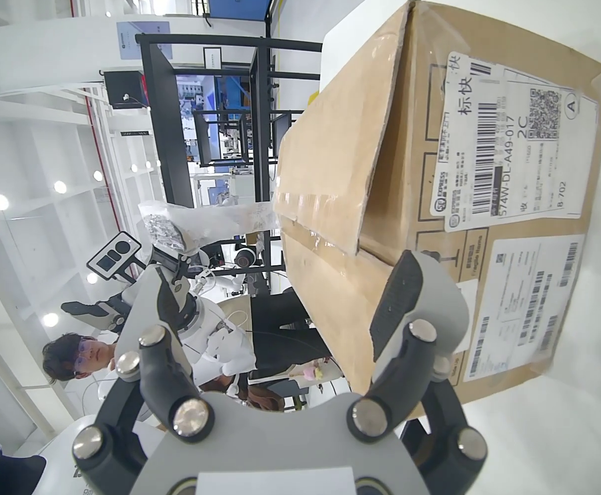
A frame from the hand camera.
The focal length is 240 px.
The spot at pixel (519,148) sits 12.7 cm from the camera.
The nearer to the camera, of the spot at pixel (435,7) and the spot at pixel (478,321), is the spot at pixel (435,7).
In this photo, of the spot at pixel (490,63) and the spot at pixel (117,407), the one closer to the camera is the spot at pixel (117,407).
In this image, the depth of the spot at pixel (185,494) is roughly 4.5 cm.
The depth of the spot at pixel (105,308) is 23.1 cm.
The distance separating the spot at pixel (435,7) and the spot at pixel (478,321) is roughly 17.2 cm.
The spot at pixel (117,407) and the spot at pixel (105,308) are 21.9 cm apart.
